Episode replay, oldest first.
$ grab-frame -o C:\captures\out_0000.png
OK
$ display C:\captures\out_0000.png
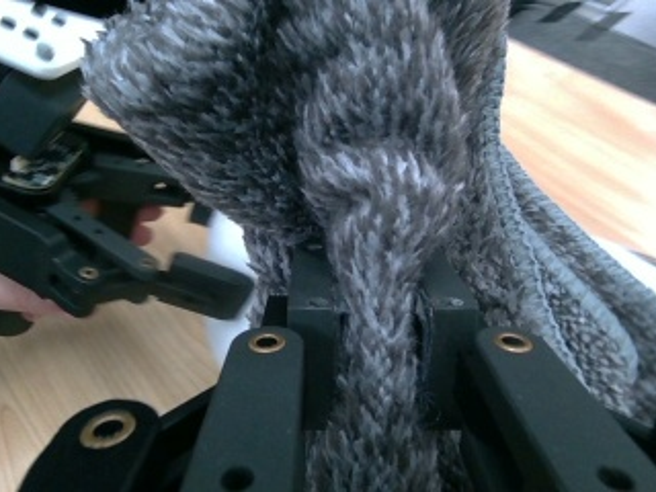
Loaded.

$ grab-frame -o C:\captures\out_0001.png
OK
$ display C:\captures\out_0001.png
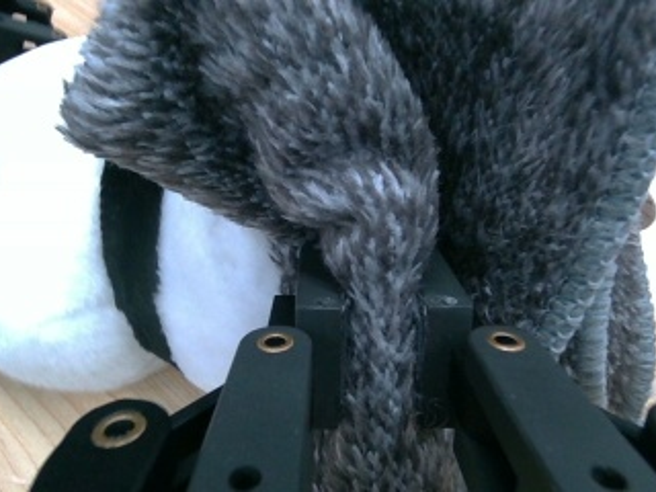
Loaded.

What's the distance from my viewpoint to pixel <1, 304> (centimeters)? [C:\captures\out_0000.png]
19.9 cm
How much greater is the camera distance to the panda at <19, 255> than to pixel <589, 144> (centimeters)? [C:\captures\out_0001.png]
9.0 cm
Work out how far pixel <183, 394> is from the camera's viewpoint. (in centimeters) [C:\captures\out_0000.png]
25.5 cm
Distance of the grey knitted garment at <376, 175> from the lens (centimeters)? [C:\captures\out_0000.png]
7.5 cm
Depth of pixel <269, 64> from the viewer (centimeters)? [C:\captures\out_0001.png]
7.2 cm
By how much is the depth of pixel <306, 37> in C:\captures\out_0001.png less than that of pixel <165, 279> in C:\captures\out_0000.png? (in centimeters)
10.9 cm
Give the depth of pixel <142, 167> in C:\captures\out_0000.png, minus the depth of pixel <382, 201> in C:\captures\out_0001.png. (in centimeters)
14.3 cm
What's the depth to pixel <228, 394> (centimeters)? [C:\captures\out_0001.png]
6.0 cm
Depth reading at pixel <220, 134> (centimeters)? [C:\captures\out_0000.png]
7.8 cm
